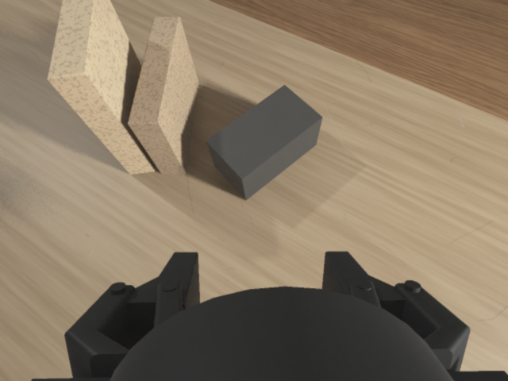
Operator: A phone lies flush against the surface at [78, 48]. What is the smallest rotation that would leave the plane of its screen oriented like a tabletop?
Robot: 0°.
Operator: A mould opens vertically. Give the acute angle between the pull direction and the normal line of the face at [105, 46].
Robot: 90°.
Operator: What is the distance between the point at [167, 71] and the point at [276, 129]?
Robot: 8.7 centimeters.
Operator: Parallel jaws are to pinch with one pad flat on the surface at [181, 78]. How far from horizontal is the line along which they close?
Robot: 0°.
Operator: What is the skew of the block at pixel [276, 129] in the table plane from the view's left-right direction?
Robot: 40°.
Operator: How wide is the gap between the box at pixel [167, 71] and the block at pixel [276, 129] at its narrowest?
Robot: 2.4 centimeters.
